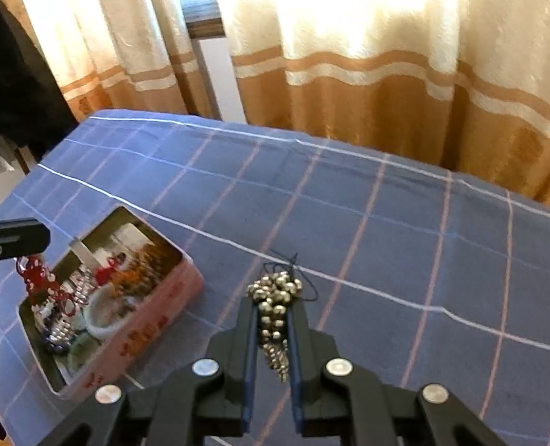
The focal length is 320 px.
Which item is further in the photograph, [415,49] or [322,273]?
[415,49]

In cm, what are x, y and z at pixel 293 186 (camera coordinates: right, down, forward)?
(2.3, -4.6, 39.5)

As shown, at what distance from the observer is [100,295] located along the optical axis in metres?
0.306

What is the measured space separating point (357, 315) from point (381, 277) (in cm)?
4.7

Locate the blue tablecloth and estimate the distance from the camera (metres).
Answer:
(457, 267), 0.286 metres

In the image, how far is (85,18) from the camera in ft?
2.502

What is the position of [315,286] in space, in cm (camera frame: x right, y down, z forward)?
(4.0, 6.2, 30.4)

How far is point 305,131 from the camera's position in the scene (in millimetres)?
786

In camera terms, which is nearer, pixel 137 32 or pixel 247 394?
pixel 247 394

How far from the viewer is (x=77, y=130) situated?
646 mm

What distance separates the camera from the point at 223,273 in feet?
1.084

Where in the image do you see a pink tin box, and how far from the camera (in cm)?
(154,327), 28.4 cm

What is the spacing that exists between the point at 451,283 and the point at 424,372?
9.6 cm

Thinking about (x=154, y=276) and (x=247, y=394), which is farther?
(x=154, y=276)

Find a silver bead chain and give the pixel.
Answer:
[275, 314]

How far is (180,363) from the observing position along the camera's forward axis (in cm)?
27.0

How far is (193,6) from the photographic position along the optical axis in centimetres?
81.7

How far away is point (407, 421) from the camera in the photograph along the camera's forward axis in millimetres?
61

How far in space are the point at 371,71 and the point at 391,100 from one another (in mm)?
117

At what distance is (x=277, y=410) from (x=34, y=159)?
1524 mm
